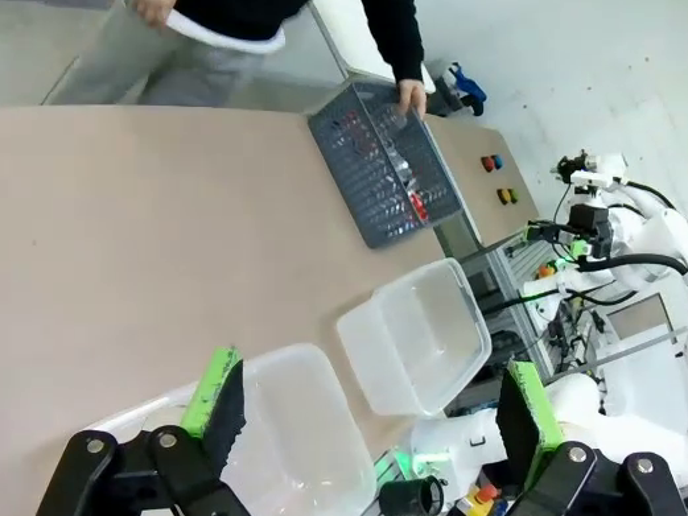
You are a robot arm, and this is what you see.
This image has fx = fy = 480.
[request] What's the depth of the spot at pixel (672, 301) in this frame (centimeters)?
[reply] 256 cm
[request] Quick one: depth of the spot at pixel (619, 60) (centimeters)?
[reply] 273 cm
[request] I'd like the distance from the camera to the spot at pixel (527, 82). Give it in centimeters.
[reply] 313 cm
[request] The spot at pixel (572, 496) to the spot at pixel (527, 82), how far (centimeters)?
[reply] 356 cm
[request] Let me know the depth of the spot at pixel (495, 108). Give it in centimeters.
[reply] 332 cm
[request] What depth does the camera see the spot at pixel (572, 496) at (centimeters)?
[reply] 9 cm
